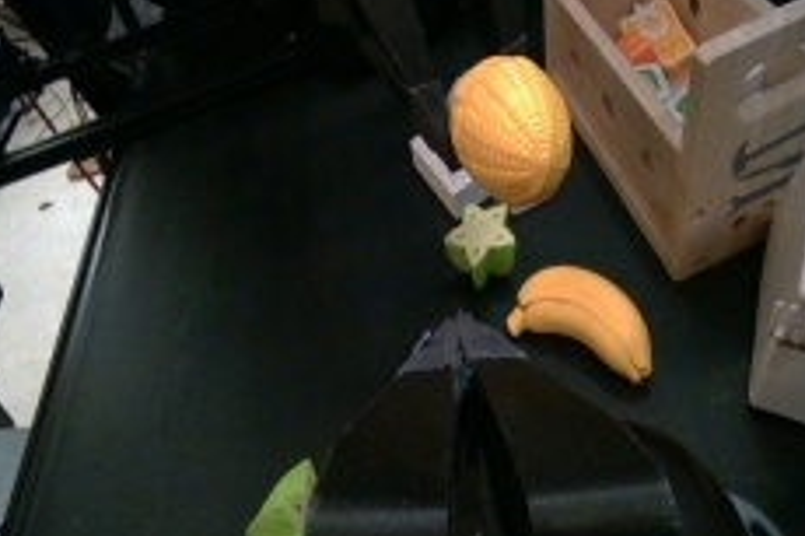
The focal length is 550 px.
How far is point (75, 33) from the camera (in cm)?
71.3
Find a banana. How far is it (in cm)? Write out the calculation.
Position in the image: (579, 303)
Endpoints: (522, 291), (650, 340)
Span in pixels = sqrt((650 - 522)**2 + (340 - 291)**2) = 137 px
Real span ~ 8.2 cm
Distance from the camera = focal length * real span / span in pixels = 550 * 8.2 / 137 = 32.9 cm
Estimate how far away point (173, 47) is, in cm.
70.9
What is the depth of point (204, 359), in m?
0.417
